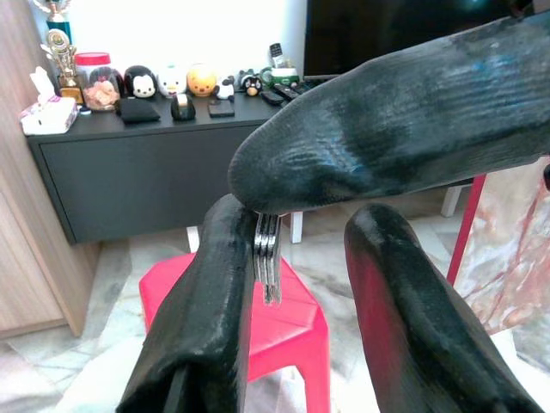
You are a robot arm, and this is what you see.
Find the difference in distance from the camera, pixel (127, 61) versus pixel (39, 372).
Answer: 10.7 inches
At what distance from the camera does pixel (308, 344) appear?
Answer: 22.1 inches
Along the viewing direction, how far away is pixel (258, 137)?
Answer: 2.9 inches
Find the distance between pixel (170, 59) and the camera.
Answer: 49.5 inches
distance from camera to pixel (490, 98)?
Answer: 2.5 inches
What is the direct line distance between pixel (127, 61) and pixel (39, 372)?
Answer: 39.7 inches
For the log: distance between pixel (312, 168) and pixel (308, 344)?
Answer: 21.5 inches
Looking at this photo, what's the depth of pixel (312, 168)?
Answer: 2.7 inches
